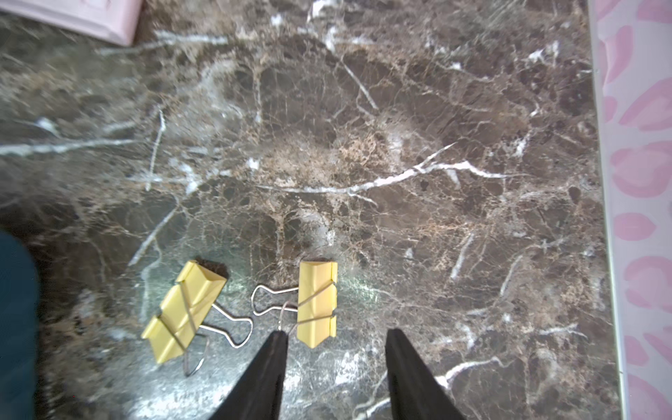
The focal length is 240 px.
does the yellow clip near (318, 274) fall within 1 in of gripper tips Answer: No
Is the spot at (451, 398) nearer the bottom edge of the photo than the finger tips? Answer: Yes
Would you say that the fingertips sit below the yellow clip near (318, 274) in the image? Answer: Yes
